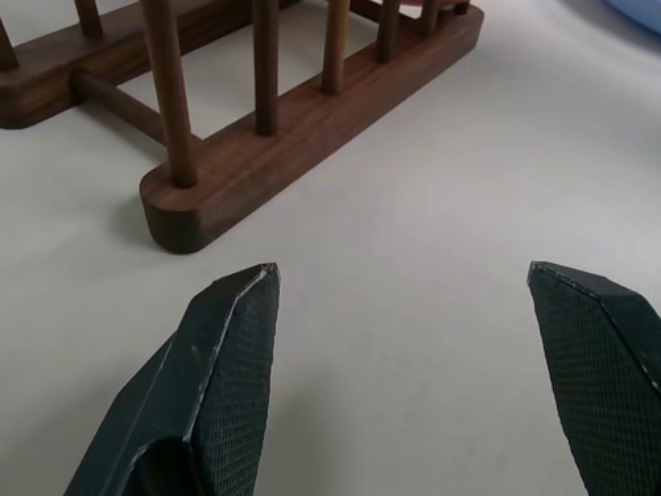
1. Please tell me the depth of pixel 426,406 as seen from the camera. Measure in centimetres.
14.2 cm
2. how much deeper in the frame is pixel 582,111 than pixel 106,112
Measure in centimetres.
3.6 cm
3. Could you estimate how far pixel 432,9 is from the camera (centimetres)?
23.8 cm
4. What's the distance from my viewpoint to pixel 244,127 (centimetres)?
18.7 cm
